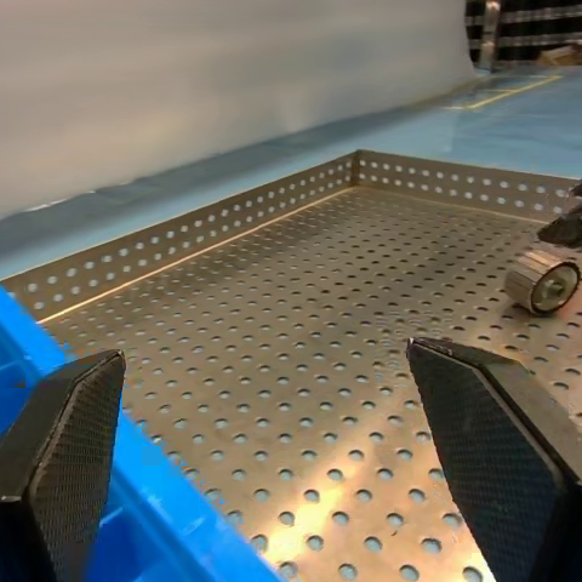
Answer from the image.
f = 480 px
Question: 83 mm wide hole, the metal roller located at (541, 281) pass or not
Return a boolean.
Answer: True

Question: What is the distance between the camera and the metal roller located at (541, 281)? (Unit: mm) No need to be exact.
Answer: It's 285 mm away.

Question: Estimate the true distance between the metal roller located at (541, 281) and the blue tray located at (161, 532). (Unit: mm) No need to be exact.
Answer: Approximately 270 mm.

